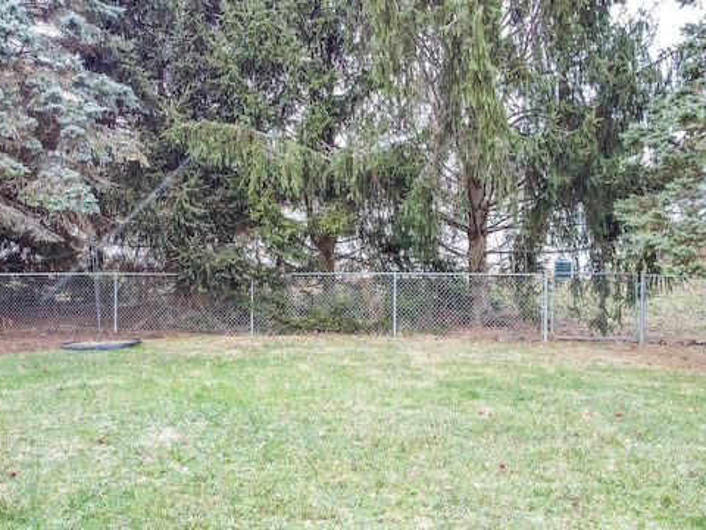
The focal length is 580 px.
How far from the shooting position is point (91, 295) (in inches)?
401

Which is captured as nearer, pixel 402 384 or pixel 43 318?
pixel 402 384

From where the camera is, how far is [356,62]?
395 inches

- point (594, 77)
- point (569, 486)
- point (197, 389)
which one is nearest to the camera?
point (569, 486)

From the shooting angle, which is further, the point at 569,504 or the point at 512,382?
the point at 512,382

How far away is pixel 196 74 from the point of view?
981 cm

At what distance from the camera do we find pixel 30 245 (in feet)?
34.1

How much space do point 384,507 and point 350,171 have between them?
271 inches

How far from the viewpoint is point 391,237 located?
1035 centimetres

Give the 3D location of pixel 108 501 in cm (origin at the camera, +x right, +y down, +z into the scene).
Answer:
(-127, 122, 290)

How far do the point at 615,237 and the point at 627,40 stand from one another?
308 cm

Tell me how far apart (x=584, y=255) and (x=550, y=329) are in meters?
1.40

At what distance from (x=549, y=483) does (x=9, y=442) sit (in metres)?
3.47

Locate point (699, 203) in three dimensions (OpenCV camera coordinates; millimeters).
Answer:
(4078, -723, 7185)

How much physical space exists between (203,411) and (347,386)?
5.33 feet

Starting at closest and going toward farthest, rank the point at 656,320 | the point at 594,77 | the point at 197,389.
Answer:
the point at 197,389, the point at 594,77, the point at 656,320

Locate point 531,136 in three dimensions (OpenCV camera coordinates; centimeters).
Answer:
(263, -191, 882)

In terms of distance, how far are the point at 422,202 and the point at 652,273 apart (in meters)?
3.81

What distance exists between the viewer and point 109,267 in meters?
10.5

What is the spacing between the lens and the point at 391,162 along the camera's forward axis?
30.8 ft

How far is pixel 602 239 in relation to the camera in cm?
983

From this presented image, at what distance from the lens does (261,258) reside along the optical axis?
391 inches
